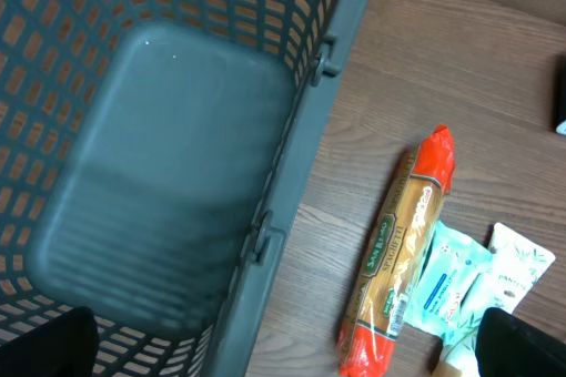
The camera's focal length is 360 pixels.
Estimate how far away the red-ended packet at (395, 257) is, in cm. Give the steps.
Physical size: about 6.2 cm
Edge pixels: (368, 248), (420, 266)
Size in pixels = sqrt((420 - 368)^2 + (266 - 248)^2) = 55 px
Depth = focal length * physical size / size in pixels = 360 * 6.2 / 55 = 40.6 cm
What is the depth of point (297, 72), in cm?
41.8
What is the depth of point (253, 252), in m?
0.180
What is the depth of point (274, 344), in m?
0.434
